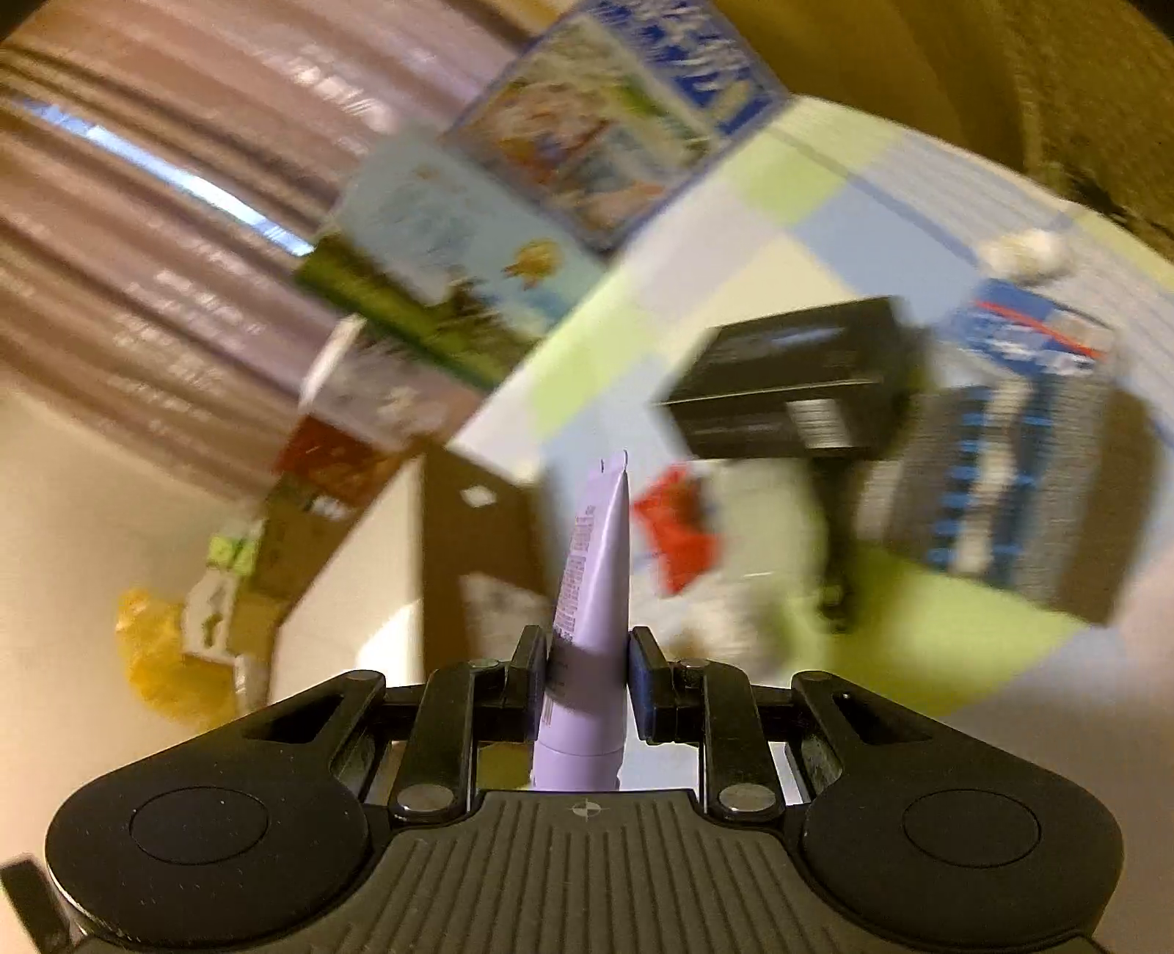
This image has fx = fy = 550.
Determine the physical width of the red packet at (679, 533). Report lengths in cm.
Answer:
3.8 centimeters
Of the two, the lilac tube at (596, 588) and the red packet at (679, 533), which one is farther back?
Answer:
the red packet
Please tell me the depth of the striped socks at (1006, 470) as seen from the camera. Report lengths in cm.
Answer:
17.6 centimeters
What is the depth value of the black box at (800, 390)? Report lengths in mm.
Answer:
235 millimeters
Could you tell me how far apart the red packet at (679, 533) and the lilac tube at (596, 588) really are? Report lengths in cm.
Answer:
19.4 centimeters
